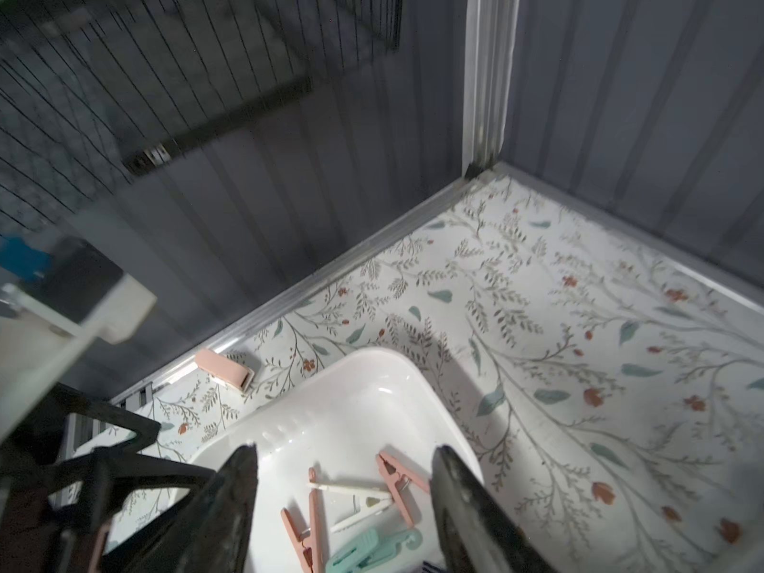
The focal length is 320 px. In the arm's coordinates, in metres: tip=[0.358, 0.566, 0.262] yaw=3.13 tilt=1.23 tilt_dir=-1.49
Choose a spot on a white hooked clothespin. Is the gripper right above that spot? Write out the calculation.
White hooked clothespin: pixel (366, 494)
Where the gripper would land: (413, 554)
Offset right in the image: about -0.036 m
Offset up in the image: about 0.040 m
Image right, in the arm's axes = (cos(yaw), sin(yaw)) = (cos(3.13), sin(3.13)) = (-1.000, 0.012)
Image up, in the arm's axes = (-sin(yaw), cos(yaw)) = (-0.012, -1.000)
Move = offset right * image right + offset up * image up = -0.036 * (-1.000, 0.012) + 0.040 * (-0.012, -1.000) = (0.036, -0.040) m
New position = tip + move = (0.358, 0.566) + (0.036, -0.040) = (0.394, 0.526) m
Length of the move = sqrt(0.036^2 + (-0.040)^2) = 0.054 m
Lined up (within 0.02 m)? 0.054 >= 0.02, so no
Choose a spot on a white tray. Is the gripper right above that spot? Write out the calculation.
White tray: pixel (368, 407)
Where the gripper would land: (413, 554)
Offset right in the image: about -0.030 m
Offset up in the image: about 0.112 m
Image right, in the arm's axes = (cos(yaw), sin(yaw)) = (cos(3.13), sin(3.13)) = (-1.000, 0.012)
Image up, in the arm's axes = (-sin(yaw), cos(yaw)) = (-0.012, -1.000)
Move = offset right * image right + offset up * image up = -0.030 * (-1.000, 0.012) + 0.112 * (-0.012, -1.000) = (0.029, -0.112) m
New position = tip + move = (0.358, 0.566) + (0.029, -0.112) = (0.387, 0.454) m
Length of the move = sqrt(0.029^2 + (-0.112)^2) = 0.116 m
Lined up (within 0.02 m)? 0.116 >= 0.02, so no
